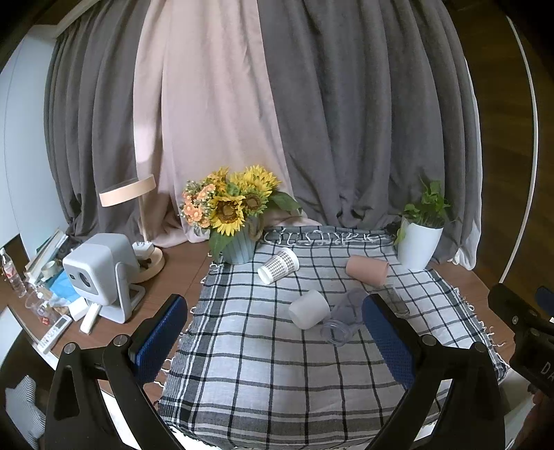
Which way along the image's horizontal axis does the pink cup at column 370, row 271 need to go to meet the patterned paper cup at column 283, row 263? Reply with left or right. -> left
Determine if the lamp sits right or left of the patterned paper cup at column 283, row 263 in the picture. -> left
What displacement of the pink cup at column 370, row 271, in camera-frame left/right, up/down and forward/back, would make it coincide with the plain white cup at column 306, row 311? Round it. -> left: 0.18 m; down: 0.06 m; back: 0.11 m
